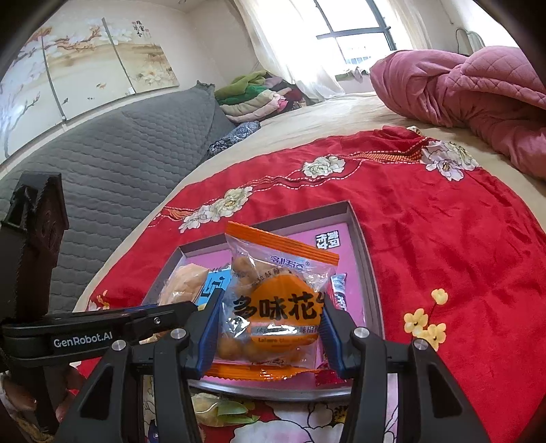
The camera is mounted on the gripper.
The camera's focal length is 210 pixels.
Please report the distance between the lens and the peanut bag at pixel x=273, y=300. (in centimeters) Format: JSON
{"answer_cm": 9.7}

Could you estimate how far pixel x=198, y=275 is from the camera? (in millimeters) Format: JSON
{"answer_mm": 163}

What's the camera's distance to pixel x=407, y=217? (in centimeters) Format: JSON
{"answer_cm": 21.5}

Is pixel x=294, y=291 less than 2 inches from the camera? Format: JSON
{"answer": false}

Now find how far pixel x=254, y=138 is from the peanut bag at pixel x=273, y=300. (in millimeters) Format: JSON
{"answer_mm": 1107}

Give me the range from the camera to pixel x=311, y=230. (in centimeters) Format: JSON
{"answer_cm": 28.9}

